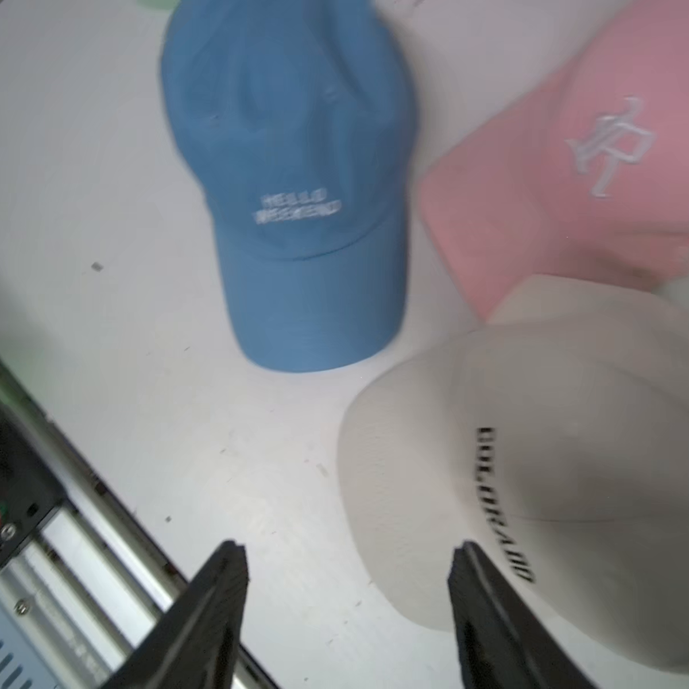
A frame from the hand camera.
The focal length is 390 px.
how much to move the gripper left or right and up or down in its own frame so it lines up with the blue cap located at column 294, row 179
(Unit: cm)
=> left 3.0, up 6.7
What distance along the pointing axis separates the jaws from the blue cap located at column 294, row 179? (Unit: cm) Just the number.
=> 17.8
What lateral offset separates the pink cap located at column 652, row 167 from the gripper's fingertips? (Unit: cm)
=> right 17.7
